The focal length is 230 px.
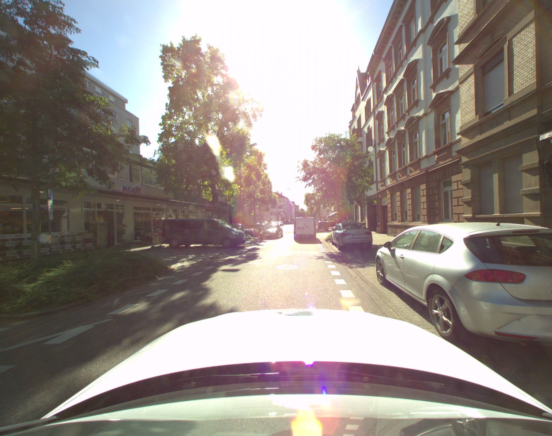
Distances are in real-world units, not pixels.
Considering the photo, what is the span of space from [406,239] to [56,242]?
1726 cm

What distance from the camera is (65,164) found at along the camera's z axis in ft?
26.7

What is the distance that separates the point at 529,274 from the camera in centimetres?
220

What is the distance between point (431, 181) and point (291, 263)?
32.6ft

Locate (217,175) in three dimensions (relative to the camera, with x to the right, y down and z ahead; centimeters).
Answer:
(-479, -344, 1945)

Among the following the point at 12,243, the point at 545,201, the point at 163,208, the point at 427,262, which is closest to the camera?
the point at 427,262

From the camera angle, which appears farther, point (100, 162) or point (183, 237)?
point (183, 237)

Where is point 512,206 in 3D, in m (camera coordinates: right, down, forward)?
(8.52, -0.42, 7.66)

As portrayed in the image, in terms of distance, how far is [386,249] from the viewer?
4916mm

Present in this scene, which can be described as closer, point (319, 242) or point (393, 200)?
point (319, 242)

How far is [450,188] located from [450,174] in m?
0.79

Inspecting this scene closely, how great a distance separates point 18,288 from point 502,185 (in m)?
14.2

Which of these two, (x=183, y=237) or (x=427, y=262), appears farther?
(x=183, y=237)

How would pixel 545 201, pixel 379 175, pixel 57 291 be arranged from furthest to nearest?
pixel 379 175 > pixel 545 201 > pixel 57 291

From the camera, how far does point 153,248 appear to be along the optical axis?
15453 mm

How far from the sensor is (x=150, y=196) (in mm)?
18597

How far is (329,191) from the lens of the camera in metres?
14.9

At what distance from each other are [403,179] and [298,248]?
915 centimetres

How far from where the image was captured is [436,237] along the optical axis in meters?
3.25

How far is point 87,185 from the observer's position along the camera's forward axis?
8.40 metres

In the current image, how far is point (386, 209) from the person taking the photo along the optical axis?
21.5m

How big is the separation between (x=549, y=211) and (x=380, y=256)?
5748mm

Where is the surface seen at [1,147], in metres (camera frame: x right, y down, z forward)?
(-7.29, -1.85, 6.70)
